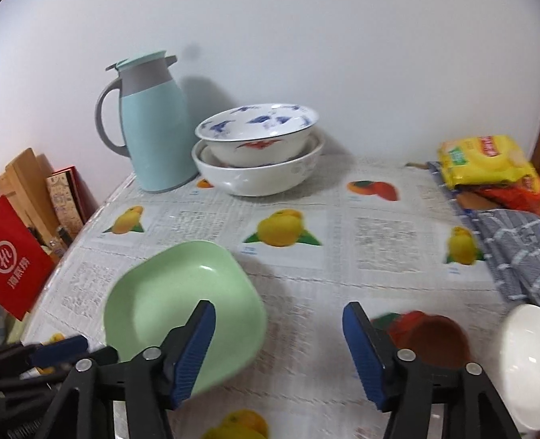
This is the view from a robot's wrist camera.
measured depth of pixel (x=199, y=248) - 23.9 cm
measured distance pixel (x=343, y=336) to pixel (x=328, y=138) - 37.0 cm
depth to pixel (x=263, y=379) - 17.1 cm
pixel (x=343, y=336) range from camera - 19.3 cm
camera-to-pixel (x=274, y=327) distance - 20.7 cm
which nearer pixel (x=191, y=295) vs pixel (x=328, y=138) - Pixel (x=191, y=295)
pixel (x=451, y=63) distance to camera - 30.0 cm
